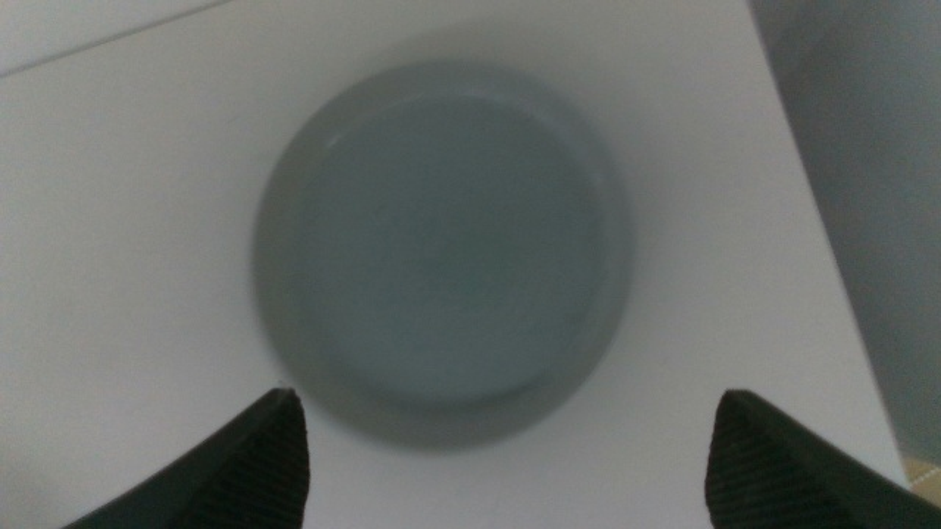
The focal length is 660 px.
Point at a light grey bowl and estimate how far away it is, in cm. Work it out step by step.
Pixel: (443, 237)
Edge pixels: (443, 62), (443, 445)
Size in the image = 445 − 62 = 383 px
Physical size ≈ 18.7 cm
Depth = focal length × physical size / size in the image = 660 × 18.7 / 383 = 32.2 cm
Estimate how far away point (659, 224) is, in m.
0.316
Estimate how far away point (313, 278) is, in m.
0.332
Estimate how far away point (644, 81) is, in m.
0.326
